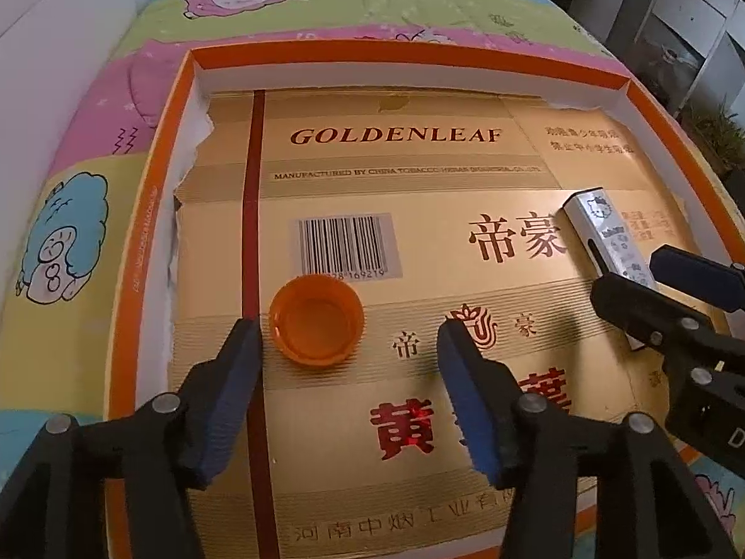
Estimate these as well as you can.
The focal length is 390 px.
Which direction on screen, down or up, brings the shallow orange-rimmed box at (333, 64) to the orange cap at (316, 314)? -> Down.
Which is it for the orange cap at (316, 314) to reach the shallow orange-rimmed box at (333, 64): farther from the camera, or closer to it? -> Farther.
